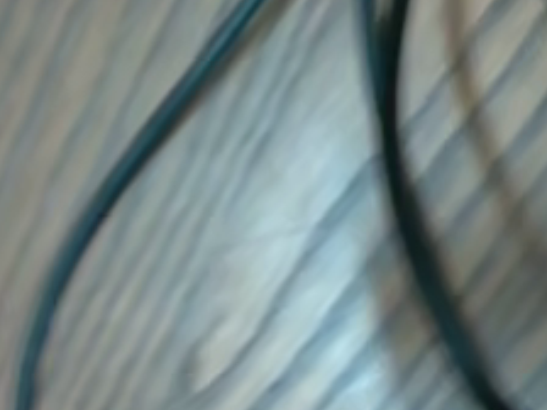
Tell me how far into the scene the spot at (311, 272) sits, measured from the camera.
0.180 metres
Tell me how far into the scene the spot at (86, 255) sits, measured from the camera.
0.196 metres
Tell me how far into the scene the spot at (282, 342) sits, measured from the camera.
0.184 metres
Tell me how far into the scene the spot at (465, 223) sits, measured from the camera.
0.169 metres
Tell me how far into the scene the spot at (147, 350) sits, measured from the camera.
0.194 metres
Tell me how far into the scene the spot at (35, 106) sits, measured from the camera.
0.196 metres
